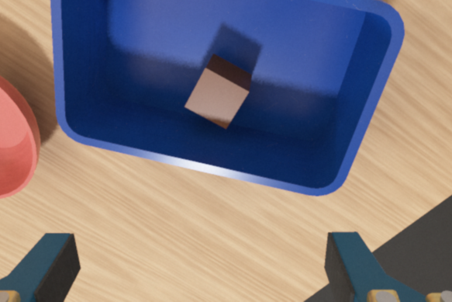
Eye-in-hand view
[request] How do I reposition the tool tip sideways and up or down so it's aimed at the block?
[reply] 0.3 cm to the right and 1.5 cm up.
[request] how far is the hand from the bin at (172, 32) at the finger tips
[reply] 16.5 cm.
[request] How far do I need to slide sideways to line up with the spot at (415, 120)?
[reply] 13.9 cm to the right.
